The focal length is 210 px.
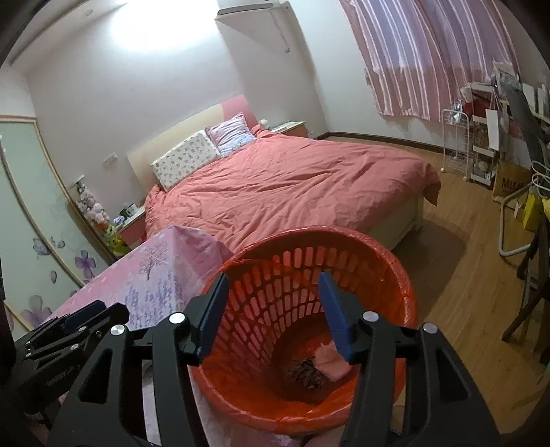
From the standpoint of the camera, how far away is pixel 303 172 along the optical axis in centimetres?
109.2

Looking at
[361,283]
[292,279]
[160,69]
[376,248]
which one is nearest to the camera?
[376,248]

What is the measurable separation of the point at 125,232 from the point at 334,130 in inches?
119.60

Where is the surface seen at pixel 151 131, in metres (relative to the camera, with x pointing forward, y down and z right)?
(1.878, -1.009, -1.344)

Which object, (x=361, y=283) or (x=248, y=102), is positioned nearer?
(x=361, y=283)

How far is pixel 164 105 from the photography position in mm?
1841

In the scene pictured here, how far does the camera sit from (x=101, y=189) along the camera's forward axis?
5.844 ft

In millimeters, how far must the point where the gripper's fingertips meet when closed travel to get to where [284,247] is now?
213

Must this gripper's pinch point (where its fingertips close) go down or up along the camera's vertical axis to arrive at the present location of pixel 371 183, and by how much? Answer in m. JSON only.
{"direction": "up", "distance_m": 0.202}

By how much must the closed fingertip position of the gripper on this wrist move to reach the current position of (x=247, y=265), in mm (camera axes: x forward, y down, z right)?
(209, 31, -46)

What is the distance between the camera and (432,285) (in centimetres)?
77.4

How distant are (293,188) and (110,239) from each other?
2.109 m

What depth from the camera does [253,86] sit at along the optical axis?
2228 mm

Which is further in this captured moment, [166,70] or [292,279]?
[166,70]

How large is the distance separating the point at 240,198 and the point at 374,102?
82.14 inches

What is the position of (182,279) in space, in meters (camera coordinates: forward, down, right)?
(0.348, 0.100, -0.166)

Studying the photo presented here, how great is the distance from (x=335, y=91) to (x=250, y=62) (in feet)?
3.899

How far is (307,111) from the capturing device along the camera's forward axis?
2702 millimetres

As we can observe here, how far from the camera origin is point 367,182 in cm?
81.2

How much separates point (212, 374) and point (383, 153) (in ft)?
3.705

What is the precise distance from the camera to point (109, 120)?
1.571 m

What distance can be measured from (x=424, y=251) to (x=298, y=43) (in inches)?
119.44

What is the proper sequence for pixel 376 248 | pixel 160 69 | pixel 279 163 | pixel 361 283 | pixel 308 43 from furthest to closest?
pixel 308 43
pixel 160 69
pixel 279 163
pixel 361 283
pixel 376 248

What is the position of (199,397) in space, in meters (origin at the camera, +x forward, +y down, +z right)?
(0.155, 0.180, -0.079)

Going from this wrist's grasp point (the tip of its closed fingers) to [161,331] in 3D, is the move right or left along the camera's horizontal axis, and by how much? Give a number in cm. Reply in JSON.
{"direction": "left", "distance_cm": 4.4}

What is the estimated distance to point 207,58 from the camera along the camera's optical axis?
1834 mm

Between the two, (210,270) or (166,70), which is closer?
(210,270)
